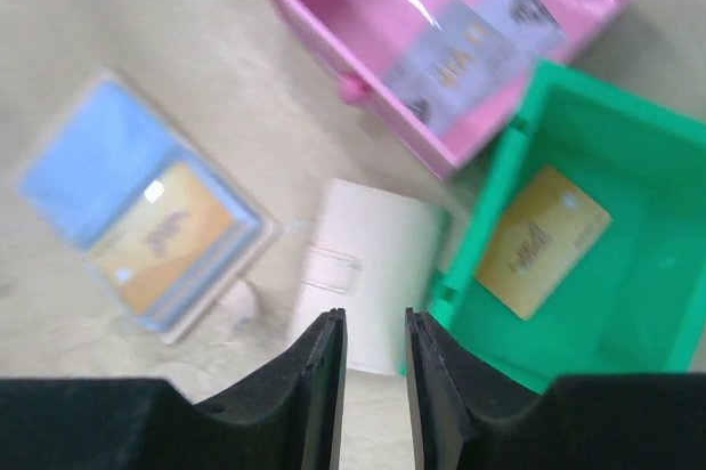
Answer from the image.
Operator: If this photo were rotated 90 degrees counterclockwise, would the beige bifold card holder at pixel column 134, row 196 end up nearer the top or bottom? Answer in JSON.
Robot: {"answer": "bottom"}
Operator: To drag the gold card at pixel column 553, row 223 toward the middle of the image, which side of it do you hold, left or right? Answer in JSON.
Robot: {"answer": "left"}
